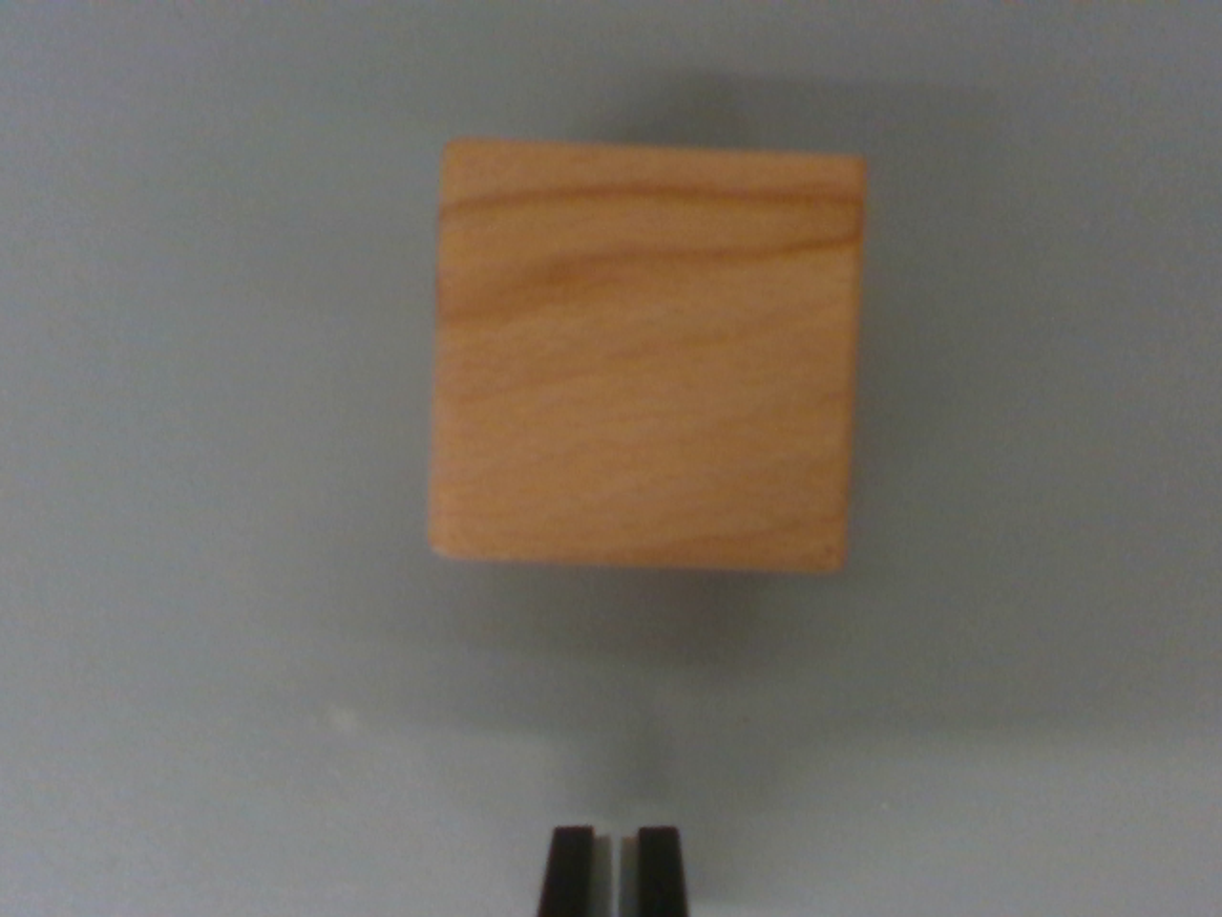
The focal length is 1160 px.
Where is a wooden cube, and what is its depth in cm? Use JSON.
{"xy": [644, 358], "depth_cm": 12.1}
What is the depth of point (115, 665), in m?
0.16
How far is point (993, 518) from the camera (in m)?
0.17
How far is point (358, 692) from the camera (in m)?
0.16
